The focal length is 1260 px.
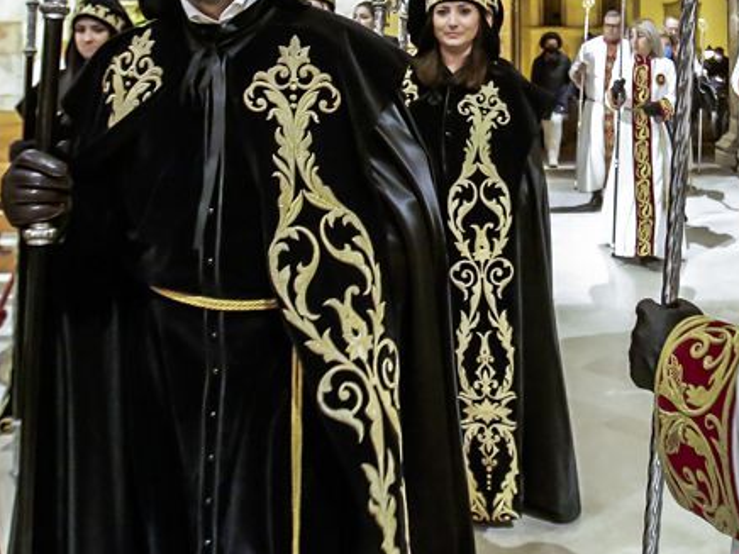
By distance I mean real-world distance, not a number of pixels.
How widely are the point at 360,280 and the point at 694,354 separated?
2.76 feet

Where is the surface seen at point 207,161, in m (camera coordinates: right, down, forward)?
(-0.30, -0.22, 2.46)

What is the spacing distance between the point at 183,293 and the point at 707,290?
661 centimetres

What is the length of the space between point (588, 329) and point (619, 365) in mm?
903

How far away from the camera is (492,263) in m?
4.47

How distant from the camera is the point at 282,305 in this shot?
2.38 metres

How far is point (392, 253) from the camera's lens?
2477 millimetres

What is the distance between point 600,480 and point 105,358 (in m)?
2.86

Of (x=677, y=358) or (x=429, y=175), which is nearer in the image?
(x=677, y=358)

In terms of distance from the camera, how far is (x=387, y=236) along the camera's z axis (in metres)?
2.47

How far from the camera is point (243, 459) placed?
2463mm

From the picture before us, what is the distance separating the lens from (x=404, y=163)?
246 cm

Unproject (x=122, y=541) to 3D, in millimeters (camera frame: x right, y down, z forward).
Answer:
(-488, 529, 2643)

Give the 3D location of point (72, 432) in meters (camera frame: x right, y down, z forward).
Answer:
(-0.58, 0.31, 2.61)

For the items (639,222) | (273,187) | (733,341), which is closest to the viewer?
(733,341)

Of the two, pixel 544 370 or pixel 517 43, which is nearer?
pixel 544 370

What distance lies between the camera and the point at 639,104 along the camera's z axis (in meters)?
10.4

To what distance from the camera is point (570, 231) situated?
1138 cm

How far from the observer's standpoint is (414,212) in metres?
2.47

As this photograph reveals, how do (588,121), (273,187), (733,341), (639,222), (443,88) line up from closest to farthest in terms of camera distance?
1. (733,341)
2. (273,187)
3. (443,88)
4. (639,222)
5. (588,121)

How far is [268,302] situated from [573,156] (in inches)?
641

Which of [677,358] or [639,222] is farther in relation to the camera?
[639,222]

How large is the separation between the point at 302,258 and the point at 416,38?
231 cm
